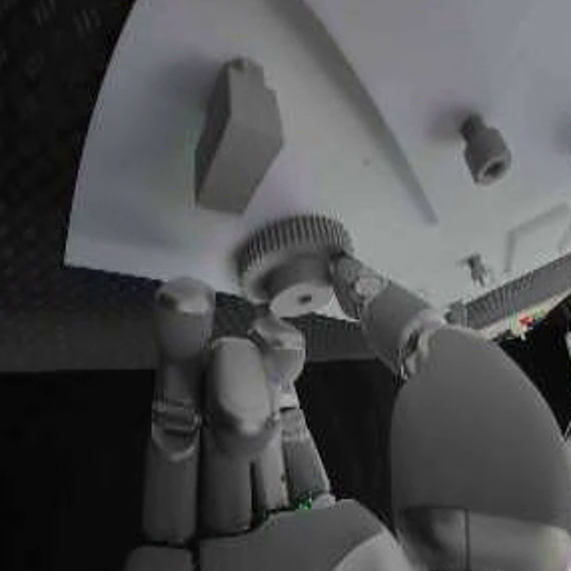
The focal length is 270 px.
Q1. how far the surface at (398,254) from the surface at (492,174)
[A] 102 millimetres
[B] 149 millimetres
A1. [A]

Q2. I'd like the distance from the camera to the surface at (398,254).
[A] 109 millimetres
[B] 165 millimetres
A2. [B]

Q3. How far back from the lens is the surface at (492,174)?
[A] 35 millimetres
[B] 119 millimetres
[C] 65 millimetres
A3. [C]

Q4. Please tell me the depth of the surface at (350,148) as seen from the camera.
[A] 58 millimetres
[B] 92 millimetres
A4. [B]

Q5. Which object, the surface at (114,244) or the surface at (444,138), has more distance to the camera?
[A] the surface at (444,138)
[B] the surface at (114,244)
A5. [B]

Q6. What's the depth of the surface at (424,250) in this frame?
[A] 340 millimetres
[B] 164 millimetres
A6. [B]

